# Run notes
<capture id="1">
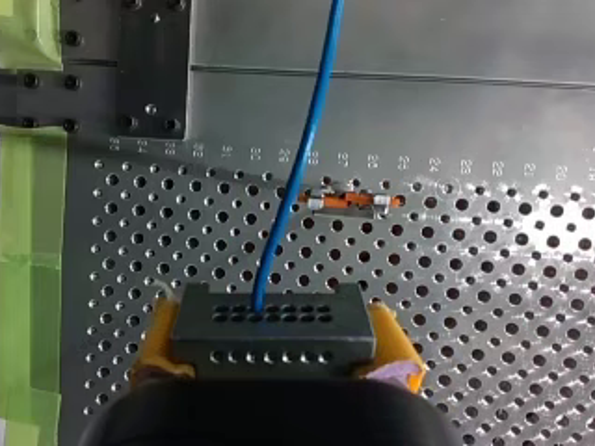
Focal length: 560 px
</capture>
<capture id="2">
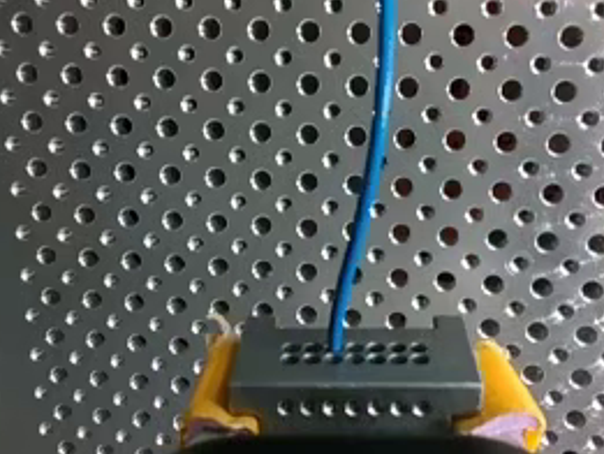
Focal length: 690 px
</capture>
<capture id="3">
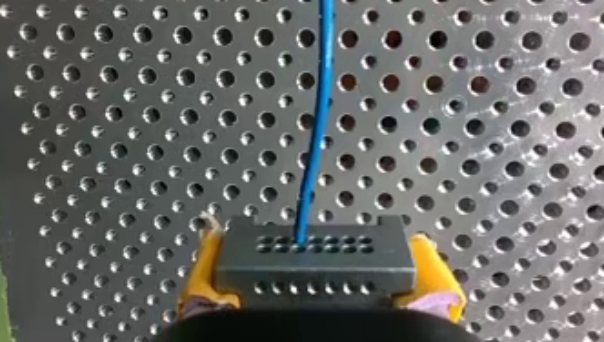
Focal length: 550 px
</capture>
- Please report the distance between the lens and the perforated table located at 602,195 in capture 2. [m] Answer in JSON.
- {"value_m": 0.278}
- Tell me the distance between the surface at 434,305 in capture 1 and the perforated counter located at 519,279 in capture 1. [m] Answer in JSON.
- {"value_m": 0.057}
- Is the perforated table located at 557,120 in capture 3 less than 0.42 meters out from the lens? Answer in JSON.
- {"value": true}
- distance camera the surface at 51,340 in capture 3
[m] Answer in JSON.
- {"value_m": 0.343}
